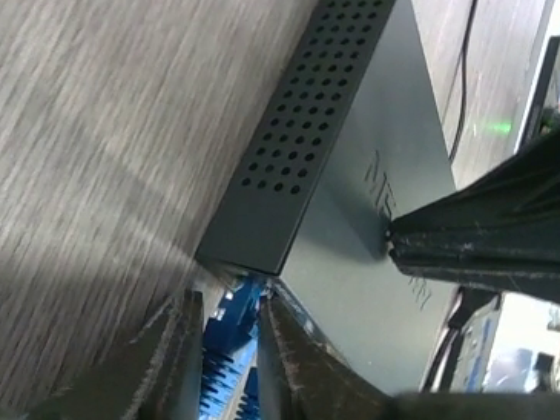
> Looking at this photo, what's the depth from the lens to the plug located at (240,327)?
It's about 15.2 centimetres away.
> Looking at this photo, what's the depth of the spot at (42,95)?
It's about 10.7 centimetres away.
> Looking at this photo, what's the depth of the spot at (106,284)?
It's about 12.8 centimetres away.
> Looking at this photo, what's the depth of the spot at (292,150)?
It's about 16.1 centimetres away.
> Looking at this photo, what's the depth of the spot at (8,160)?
It's about 10.2 centimetres away.
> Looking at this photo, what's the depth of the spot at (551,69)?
It's about 55.2 centimetres away.
